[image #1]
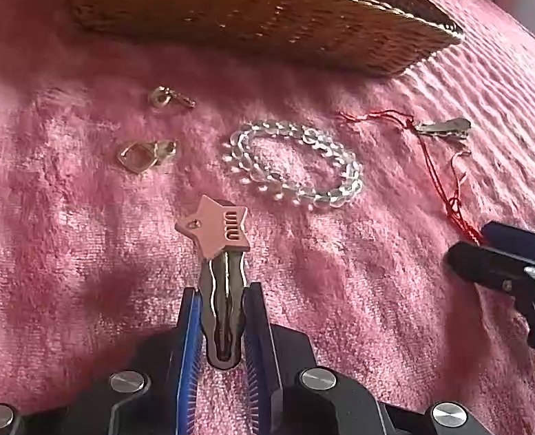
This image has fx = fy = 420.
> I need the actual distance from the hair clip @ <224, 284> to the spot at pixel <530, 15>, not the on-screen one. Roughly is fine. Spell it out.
two hundred thirty-three centimetres
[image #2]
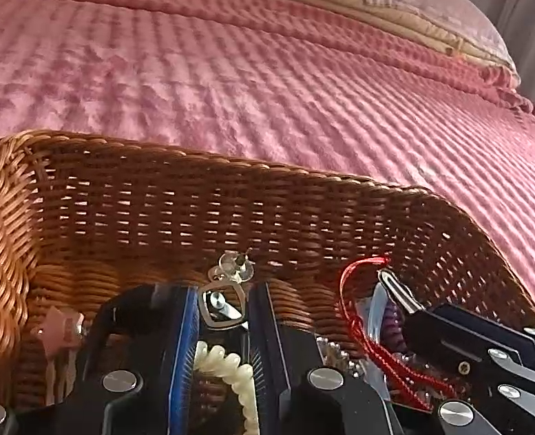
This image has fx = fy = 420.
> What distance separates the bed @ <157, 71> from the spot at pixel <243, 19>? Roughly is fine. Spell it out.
thirty-eight centimetres
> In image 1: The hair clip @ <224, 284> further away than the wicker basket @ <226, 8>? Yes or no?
no
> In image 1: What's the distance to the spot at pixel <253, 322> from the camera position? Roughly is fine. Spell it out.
ten centimetres
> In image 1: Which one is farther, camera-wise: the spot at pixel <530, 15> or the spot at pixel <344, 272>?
the spot at pixel <530, 15>
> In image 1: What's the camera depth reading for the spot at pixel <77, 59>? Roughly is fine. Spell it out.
nineteen centimetres
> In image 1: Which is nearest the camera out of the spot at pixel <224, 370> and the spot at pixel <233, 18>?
the spot at pixel <224, 370>
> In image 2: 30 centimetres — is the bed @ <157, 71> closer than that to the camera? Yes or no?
no
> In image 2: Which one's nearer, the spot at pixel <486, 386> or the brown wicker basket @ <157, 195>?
the spot at pixel <486, 386>
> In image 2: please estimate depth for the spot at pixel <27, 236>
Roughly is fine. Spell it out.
nineteen centimetres
